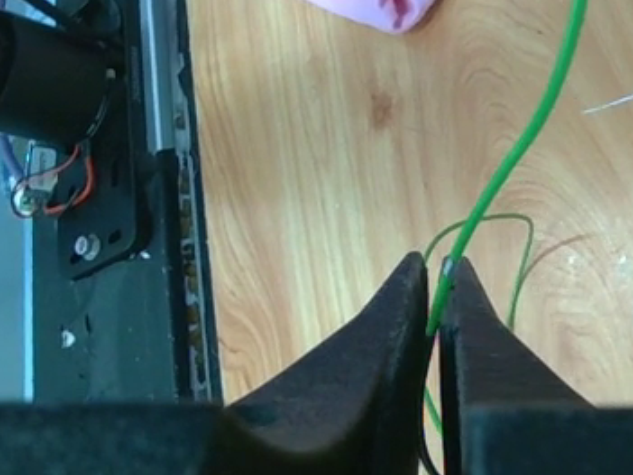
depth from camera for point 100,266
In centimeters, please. Approximately 44 cm
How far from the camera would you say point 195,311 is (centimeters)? Approximately 40 cm
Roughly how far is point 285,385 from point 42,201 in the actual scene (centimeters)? Approximately 43 cm
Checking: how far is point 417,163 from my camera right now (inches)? Approximately 12 in
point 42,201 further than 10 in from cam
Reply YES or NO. YES
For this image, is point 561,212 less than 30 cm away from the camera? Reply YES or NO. YES
